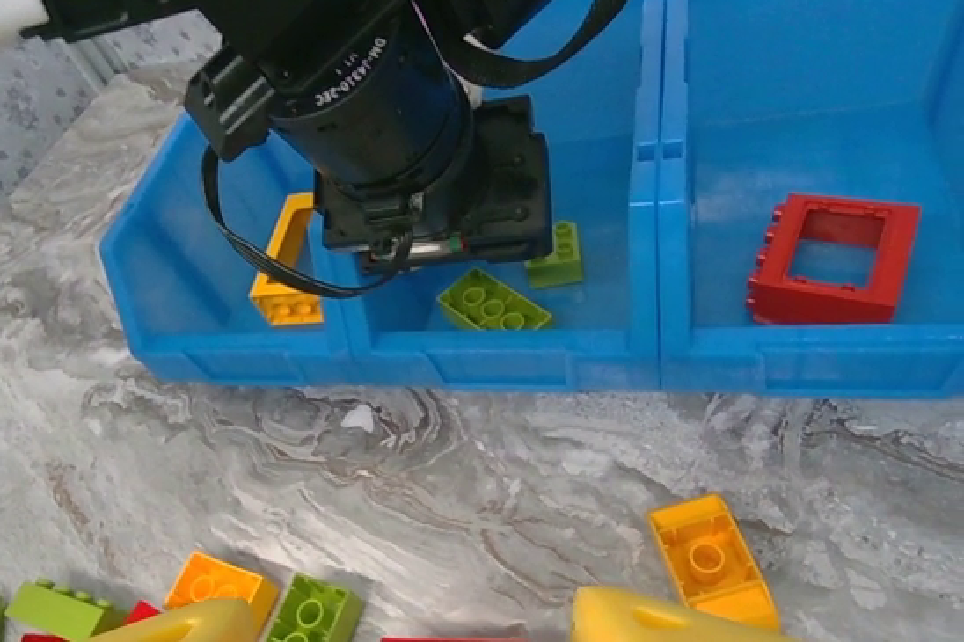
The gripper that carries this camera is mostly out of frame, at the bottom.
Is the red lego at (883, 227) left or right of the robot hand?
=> right
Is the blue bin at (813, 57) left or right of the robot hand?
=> right
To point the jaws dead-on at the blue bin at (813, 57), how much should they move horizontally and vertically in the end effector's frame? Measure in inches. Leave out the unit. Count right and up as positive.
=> 9.4, 2.6
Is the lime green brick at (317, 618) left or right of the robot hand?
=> left
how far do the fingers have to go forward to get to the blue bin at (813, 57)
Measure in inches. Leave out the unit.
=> 14.3
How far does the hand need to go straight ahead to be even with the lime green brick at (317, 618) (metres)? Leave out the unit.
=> 0.178
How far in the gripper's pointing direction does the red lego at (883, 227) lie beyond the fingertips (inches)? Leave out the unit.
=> 9.9
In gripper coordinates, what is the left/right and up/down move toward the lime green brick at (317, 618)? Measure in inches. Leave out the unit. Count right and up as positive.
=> -1.6, -7.1
